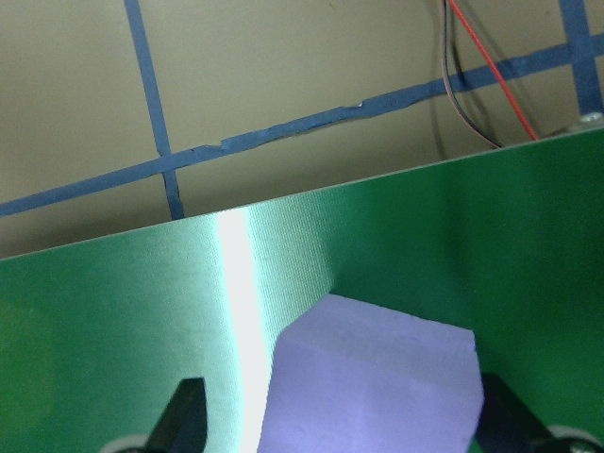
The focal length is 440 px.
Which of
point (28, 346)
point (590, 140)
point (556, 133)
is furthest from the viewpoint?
point (28, 346)

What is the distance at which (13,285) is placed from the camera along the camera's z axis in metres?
0.237

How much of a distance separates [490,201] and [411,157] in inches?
3.14

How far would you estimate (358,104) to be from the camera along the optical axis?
0.789ft

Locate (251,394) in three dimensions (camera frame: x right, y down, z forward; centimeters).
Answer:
(-2.5, 7.6, 19.7)

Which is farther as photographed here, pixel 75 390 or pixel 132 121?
pixel 132 121

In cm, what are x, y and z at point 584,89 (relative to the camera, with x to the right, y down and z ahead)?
(13.3, -6.5, 20.7)

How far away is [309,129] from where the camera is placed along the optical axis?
251 mm

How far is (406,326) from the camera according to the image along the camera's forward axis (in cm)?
16.1

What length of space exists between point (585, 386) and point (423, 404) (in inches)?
3.06

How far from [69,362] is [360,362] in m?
0.177

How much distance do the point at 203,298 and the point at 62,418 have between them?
11.3 centimetres

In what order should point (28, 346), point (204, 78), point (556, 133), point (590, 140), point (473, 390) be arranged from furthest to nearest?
point (204, 78)
point (28, 346)
point (556, 133)
point (590, 140)
point (473, 390)

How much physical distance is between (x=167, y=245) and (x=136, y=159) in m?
0.111

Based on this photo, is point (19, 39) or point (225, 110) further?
point (19, 39)

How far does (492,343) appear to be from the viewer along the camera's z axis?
0.165m

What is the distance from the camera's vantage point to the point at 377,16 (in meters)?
0.233

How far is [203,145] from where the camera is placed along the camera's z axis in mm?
273

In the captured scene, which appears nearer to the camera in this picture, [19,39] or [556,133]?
[556,133]

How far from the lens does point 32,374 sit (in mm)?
238

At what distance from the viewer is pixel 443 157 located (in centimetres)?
23.0

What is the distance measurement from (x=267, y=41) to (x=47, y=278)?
0.178 m

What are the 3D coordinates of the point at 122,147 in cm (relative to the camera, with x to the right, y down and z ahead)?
(-12.3, -5.2, 29.2)
